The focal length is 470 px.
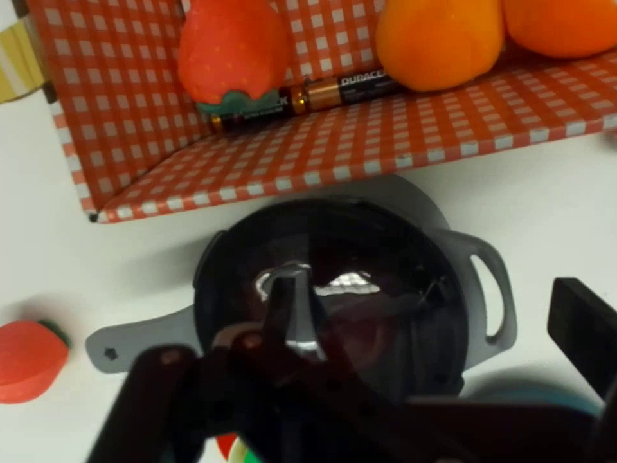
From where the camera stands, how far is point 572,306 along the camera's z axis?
0.140 meters

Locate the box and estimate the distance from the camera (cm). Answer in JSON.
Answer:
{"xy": [334, 149], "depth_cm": 17.6}

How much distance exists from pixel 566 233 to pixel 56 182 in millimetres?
293

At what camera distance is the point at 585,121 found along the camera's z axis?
140 mm

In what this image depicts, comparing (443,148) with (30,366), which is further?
(30,366)

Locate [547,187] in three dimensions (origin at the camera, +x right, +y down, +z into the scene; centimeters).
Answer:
(12.5, -2.3, 24.1)

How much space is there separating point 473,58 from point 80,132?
6.20 inches

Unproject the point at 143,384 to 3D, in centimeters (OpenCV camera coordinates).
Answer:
(-3.4, 3.2, 10.0)

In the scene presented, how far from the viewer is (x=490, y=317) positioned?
0.262 m

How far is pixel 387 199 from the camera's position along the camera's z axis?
244 mm

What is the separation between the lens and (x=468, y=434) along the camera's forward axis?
0.085m

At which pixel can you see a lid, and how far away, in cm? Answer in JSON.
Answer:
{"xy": [379, 257], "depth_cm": 16.9}

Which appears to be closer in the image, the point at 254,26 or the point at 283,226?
the point at 283,226

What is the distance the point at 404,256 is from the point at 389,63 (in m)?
0.090

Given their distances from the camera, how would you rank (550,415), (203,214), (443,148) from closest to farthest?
(550,415)
(443,148)
(203,214)

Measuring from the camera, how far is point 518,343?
0.865 feet

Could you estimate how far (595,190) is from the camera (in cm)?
23.8

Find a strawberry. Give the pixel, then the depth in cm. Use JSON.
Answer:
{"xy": [234, 51], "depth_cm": 19.6}

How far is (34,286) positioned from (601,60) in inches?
13.31

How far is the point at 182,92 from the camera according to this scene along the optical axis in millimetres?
236
